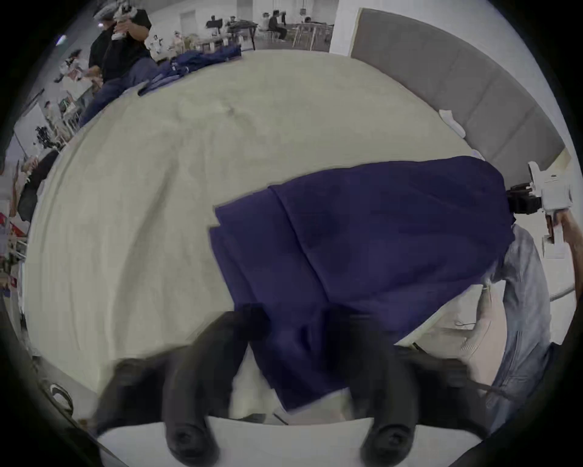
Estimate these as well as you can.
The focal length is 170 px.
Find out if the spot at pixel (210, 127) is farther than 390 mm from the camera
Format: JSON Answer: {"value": false}
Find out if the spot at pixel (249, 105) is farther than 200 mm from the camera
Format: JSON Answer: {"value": true}
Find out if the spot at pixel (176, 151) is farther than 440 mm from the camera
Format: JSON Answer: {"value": false}
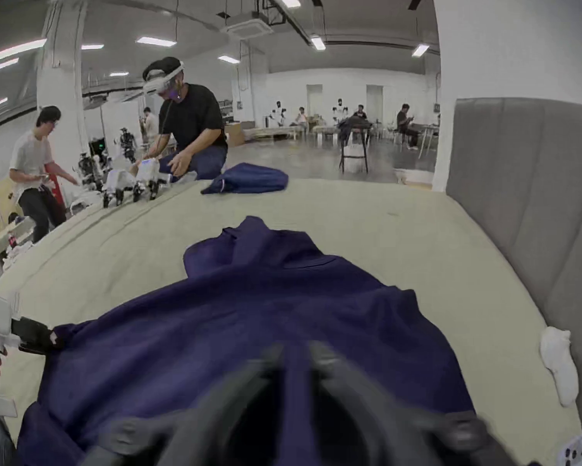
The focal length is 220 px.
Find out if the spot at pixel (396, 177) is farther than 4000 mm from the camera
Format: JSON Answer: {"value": false}
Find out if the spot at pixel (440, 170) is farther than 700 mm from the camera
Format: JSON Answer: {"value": true}
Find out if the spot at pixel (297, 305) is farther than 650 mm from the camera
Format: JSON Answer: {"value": false}
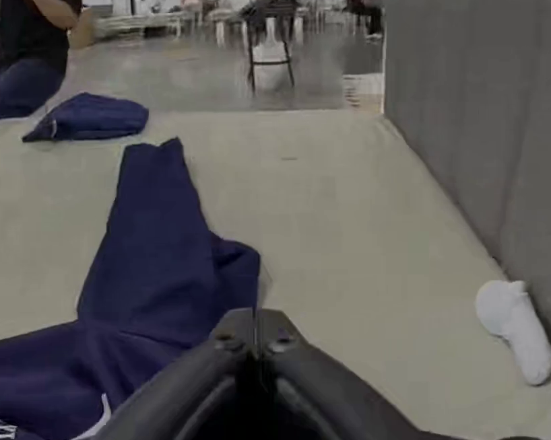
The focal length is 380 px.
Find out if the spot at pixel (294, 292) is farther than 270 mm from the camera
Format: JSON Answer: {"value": true}
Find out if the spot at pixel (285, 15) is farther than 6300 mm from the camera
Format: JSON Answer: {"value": false}
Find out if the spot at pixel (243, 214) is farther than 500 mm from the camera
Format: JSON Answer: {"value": true}
